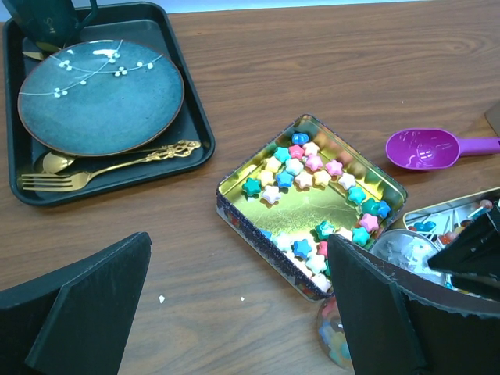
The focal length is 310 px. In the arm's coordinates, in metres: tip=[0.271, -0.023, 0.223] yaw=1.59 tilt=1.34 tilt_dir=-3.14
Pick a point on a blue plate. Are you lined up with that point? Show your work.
Blue plate: at (99, 98)
Where the gripper would land if lowered vertically: (227, 304)
Error right in the picture ≈ -0.193 m
Error up in the picture ≈ 0.270 m
Picture right, in the arm's axes = (cos(yaw), sin(yaw)) = (cos(1.59), sin(1.59)) = (-0.019, 1.000)
Picture up, in the arm's axes = (-sin(yaw), cos(yaw)) = (-1.000, -0.019)
Move = error right · picture right + error up · picture up = -0.193 · (-0.019, 1.000) + 0.270 · (-1.000, -0.019) = (-0.266, -0.198) m
Target = tip + move = (0.271, -0.023) + (-0.266, -0.198) = (0.005, -0.221) m
Length of the move = √((-0.266)² + (-0.198)²) = 0.332 m
Lined up (within 0.02 m)? 0.332 ≥ 0.02, so no
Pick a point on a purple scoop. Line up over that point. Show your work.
Purple scoop: at (414, 148)
Where the gripper would land if lowered vertically: (227, 304)
Error right in the picture ≈ 0.260 m
Error up in the picture ≈ 0.213 m
Picture right, in the arm's axes = (cos(yaw), sin(yaw)) = (cos(1.59), sin(1.59)) = (-0.019, 1.000)
Picture up, in the arm's axes = (-sin(yaw), cos(yaw)) = (-1.000, -0.019)
Move = error right · picture right + error up · picture up = 0.260 · (-0.019, 1.000) + 0.213 · (-1.000, -0.019) = (-0.218, 0.256) m
Target = tip + move = (0.271, -0.023) + (-0.218, 0.256) = (0.053, 0.233) m
Length of the move = √((-0.218)² + 0.256²) = 0.336 m
Already lined up (within 0.02 m)? 0.336 ≥ 0.02, so no
